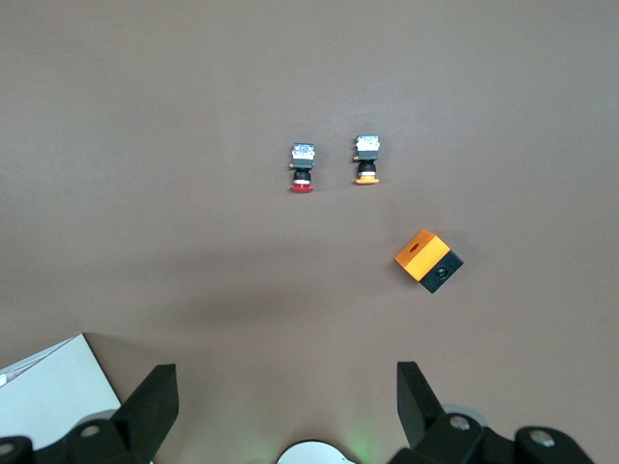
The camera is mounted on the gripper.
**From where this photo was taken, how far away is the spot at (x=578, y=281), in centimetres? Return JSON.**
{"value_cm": 66.8}

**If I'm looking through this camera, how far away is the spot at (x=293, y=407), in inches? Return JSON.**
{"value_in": 27.9}

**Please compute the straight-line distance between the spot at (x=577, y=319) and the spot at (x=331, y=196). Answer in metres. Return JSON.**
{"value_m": 0.506}

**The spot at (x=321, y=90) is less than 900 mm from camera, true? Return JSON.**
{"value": true}

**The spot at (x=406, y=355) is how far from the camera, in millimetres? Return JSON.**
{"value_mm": 692}

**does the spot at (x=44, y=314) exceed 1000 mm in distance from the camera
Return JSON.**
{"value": false}

